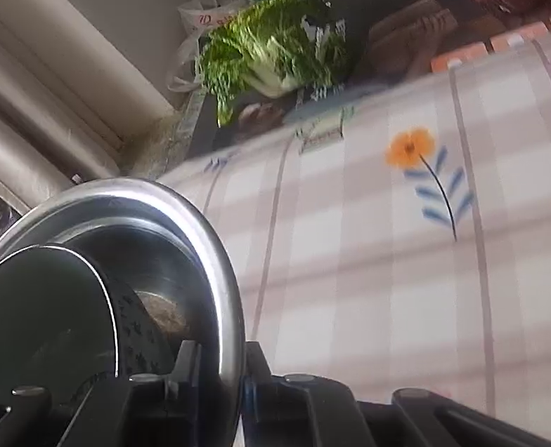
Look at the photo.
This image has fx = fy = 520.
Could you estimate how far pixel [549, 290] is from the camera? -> 0.239 m
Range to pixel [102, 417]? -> 0.077 m
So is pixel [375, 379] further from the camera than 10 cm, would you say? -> yes
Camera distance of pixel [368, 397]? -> 0.262 m
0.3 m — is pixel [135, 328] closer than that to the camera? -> yes
